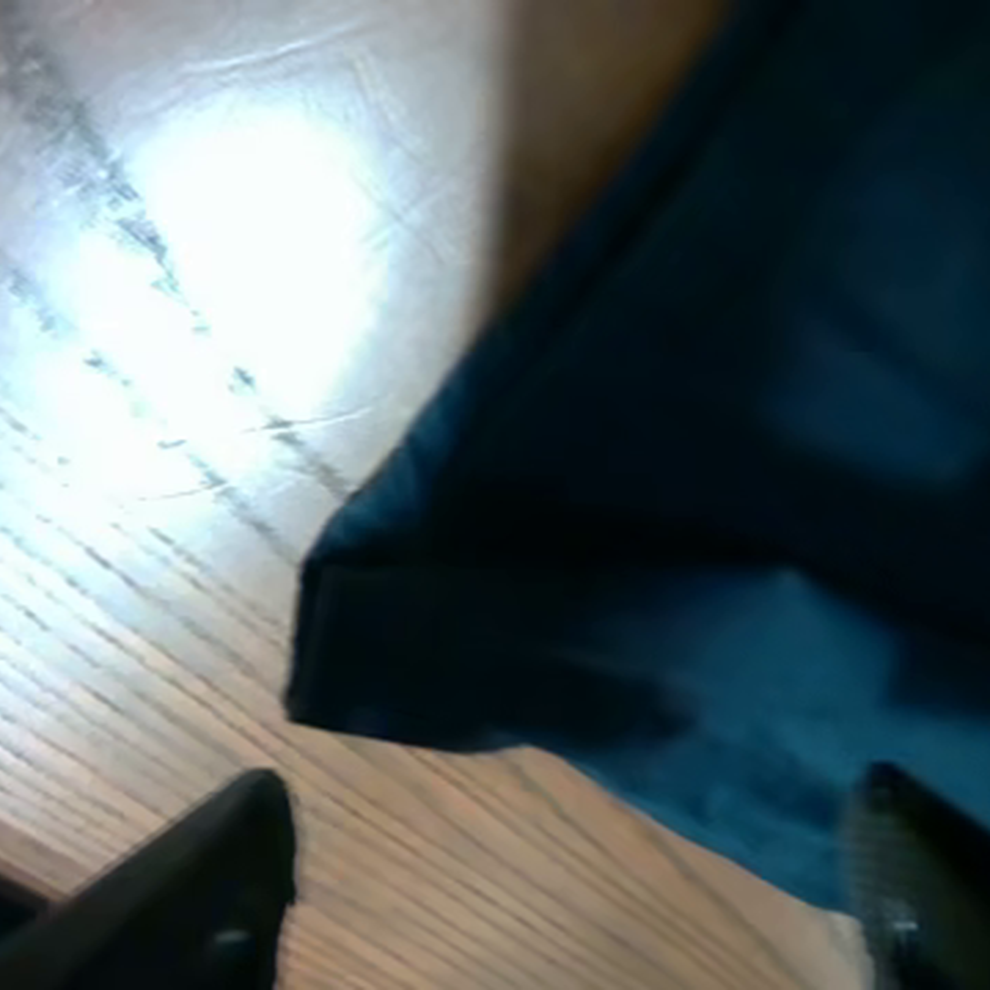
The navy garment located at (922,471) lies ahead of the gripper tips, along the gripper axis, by 2.6 centimetres.
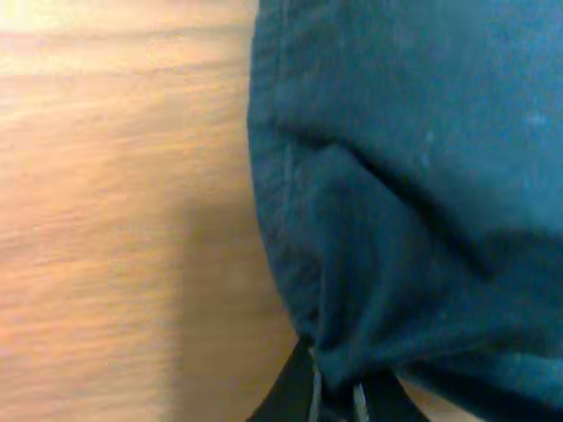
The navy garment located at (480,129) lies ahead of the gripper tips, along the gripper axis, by 5.6 centimetres.
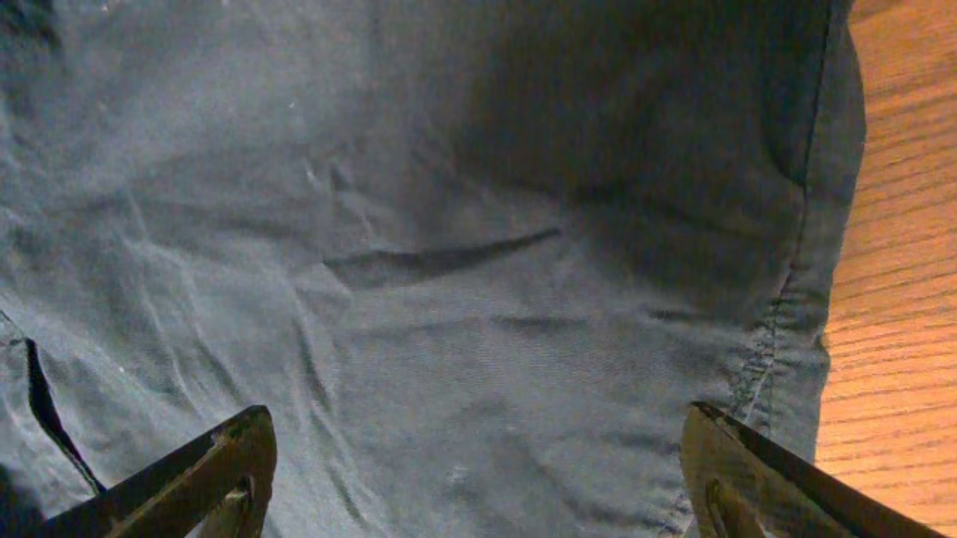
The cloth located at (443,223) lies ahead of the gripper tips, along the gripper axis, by 7.1 centimetres.
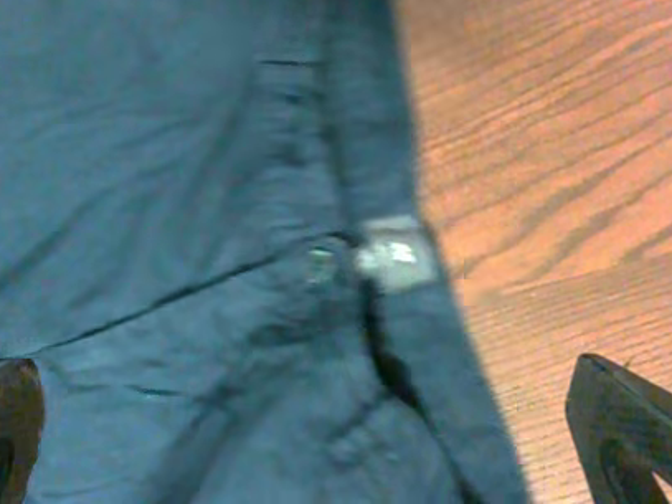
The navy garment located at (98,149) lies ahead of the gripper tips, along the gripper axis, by 24.0 centimetres.
